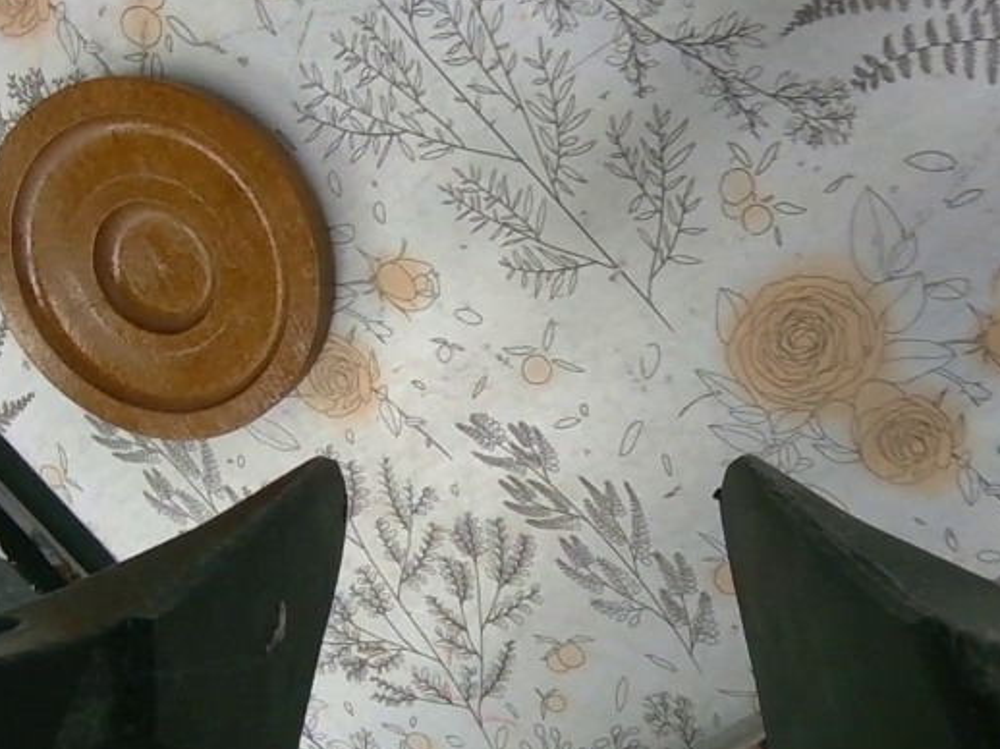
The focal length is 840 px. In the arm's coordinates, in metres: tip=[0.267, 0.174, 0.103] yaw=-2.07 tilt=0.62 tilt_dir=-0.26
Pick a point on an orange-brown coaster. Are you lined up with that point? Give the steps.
Orange-brown coaster: at (157, 240)
Spot straight below the gripper: (592, 341)
Error right in the image ≈ -0.131 m
Error up in the image ≈ 0.029 m
Image right, in the arm's axes = (cos(yaw), sin(yaw)) = (cos(-2.07), sin(-2.07)) = (-0.479, -0.878)
Image up, in the arm's axes = (-sin(yaw), cos(yaw)) = (0.878, -0.479)
Move = error right × image right + error up × image up = -0.131 × (-0.479, -0.878) + 0.029 × (0.878, -0.479) = (0.088, 0.101) m
New position = tip + move = (0.267, 0.174) + (0.088, 0.101) = (0.355, 0.275) m
Distance to move = √(0.088² + 0.101²) = 0.134 m
Lined up (within 0.02 m)? 0.134 ≥ 0.02, so no
